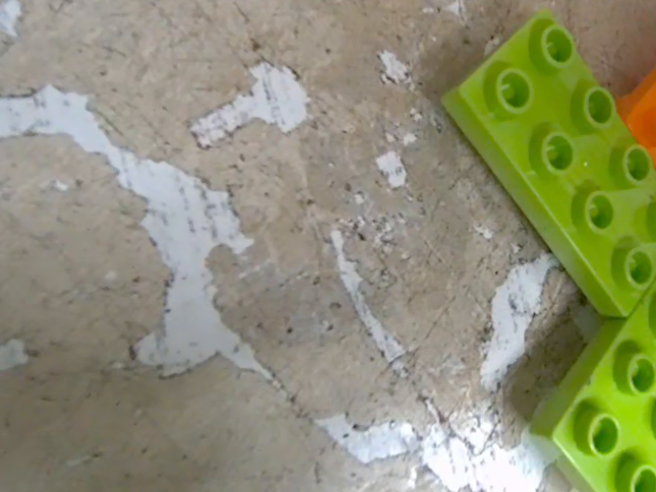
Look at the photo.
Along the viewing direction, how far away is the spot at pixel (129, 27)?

5.6 in

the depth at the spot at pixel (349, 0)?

6.1 in

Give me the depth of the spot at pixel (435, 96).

6.2 in

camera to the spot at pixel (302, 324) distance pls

5.8 in

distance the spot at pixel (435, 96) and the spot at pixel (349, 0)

1.1 in

